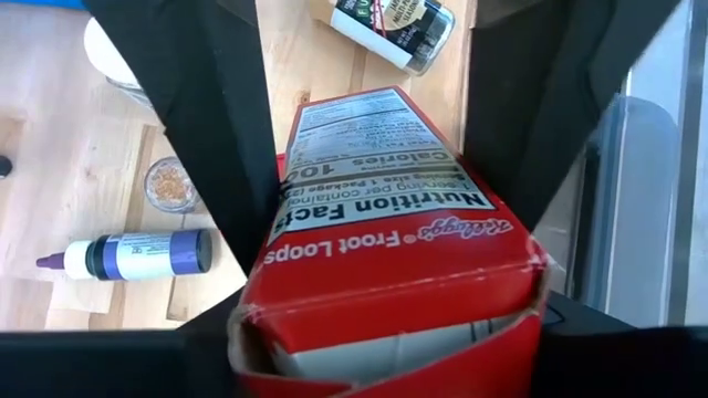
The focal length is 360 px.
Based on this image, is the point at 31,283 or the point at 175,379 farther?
the point at 31,283

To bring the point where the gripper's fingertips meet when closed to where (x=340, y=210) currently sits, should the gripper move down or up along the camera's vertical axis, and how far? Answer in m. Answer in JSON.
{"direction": "up", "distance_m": 0.016}

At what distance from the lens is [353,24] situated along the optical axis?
284 millimetres

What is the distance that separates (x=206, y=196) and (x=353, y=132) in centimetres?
4.5

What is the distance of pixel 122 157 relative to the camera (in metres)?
0.293

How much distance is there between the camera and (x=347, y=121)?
0.103 m

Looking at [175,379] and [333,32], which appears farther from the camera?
[333,32]

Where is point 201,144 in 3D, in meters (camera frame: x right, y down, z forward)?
(-0.024, -0.009, 0.057)

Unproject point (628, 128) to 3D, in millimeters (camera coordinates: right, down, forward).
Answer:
(231, -58, 298)

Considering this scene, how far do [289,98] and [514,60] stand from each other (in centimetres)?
27.4

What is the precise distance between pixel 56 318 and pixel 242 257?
31.1cm

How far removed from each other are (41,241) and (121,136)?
102mm

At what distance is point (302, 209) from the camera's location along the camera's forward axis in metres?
0.062

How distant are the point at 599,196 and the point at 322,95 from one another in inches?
10.51

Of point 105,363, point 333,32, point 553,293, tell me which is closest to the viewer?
point 105,363

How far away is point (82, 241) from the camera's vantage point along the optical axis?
0.267 meters

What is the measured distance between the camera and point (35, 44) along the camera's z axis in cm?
28.8

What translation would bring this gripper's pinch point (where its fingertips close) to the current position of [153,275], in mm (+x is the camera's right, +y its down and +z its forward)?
(-158, 39, 157)

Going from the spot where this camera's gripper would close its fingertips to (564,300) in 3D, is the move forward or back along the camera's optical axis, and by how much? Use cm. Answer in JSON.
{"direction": "back", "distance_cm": 4.1}

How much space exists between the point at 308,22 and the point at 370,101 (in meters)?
0.238

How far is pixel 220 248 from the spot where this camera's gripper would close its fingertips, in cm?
22.6

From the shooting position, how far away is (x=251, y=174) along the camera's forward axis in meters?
0.060

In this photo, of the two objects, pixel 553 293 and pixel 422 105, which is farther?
pixel 422 105

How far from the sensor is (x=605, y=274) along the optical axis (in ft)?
0.997

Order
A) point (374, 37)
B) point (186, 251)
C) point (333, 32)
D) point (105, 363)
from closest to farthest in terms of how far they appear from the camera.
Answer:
1. point (105, 363)
2. point (186, 251)
3. point (374, 37)
4. point (333, 32)

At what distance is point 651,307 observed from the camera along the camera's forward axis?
0.260m

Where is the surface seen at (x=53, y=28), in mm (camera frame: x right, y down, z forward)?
(-243, -138, 290)
